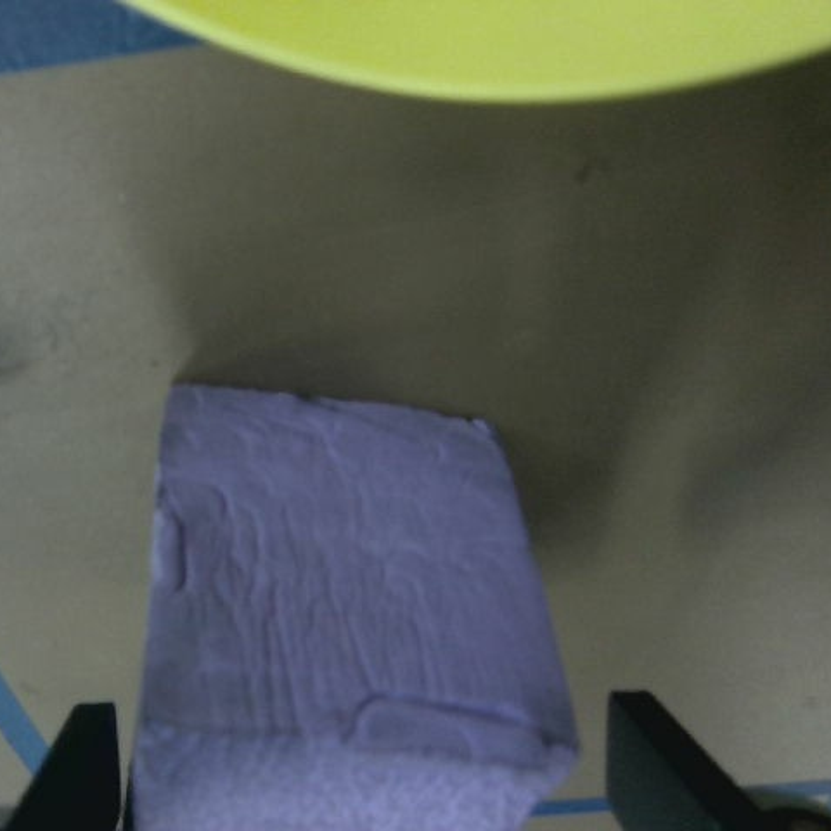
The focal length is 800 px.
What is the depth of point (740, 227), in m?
0.121
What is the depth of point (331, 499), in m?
0.124
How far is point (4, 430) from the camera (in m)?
0.146
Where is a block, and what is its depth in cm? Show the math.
Location: (345, 599)
Endpoints: (149, 607), (546, 607)
Apparent size = 546 - 149 = 397 px
Physical size ≈ 5.6 cm
Depth = focal length * physical size / apparent size = 800 * 5.6 / 397 = 11.3 cm
